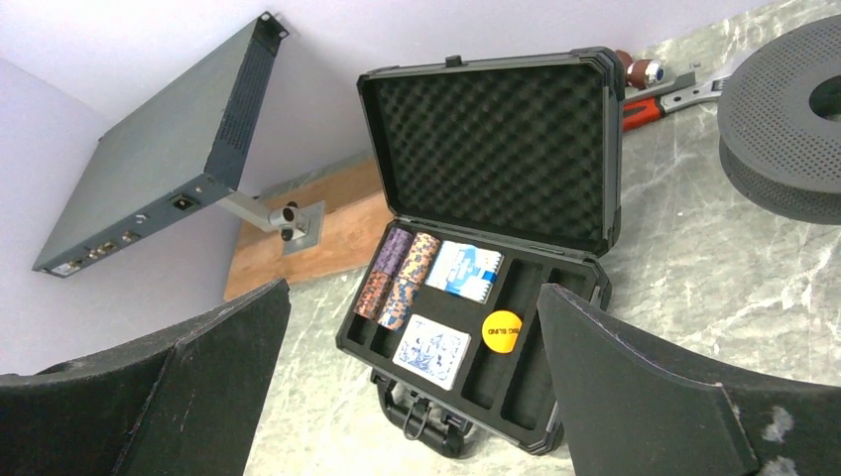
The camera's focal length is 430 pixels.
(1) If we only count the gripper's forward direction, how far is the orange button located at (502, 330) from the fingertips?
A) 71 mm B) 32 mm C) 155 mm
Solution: C
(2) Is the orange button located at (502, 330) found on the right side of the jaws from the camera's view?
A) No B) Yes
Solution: B
